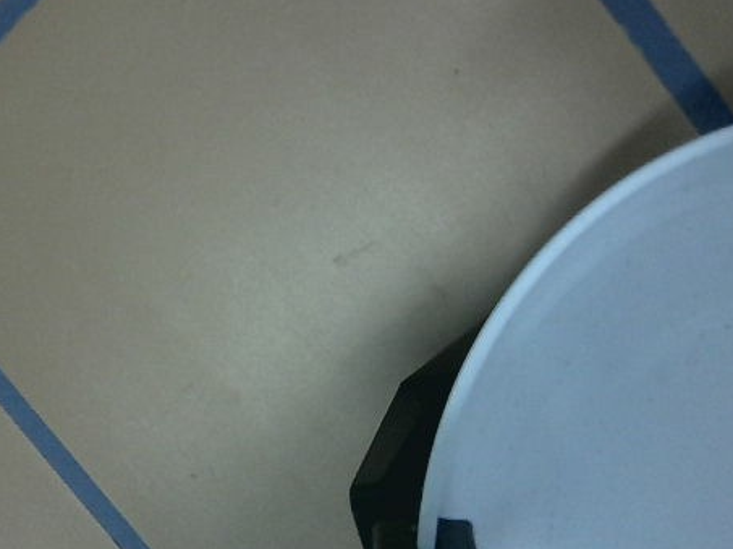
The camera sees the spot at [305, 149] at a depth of 227 millimetres.
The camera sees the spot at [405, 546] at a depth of 143 millimetres.
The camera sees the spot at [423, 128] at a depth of 219 millimetres.
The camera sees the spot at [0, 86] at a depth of 242 millimetres.
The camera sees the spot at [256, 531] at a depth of 255 millimetres.
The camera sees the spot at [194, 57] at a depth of 228 millimetres.
